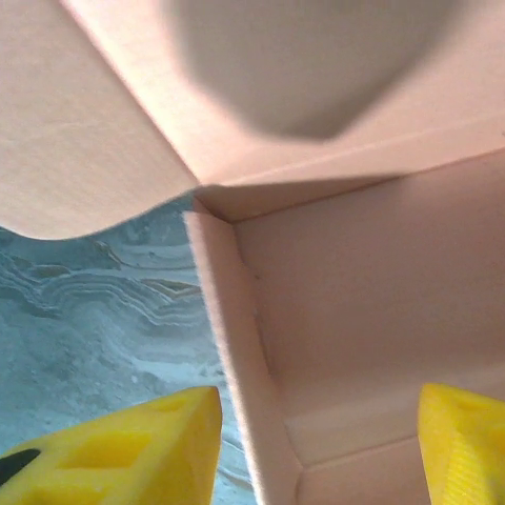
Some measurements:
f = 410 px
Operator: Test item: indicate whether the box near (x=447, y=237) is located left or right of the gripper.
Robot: right
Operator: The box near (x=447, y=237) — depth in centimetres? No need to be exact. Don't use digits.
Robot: seventeen centimetres
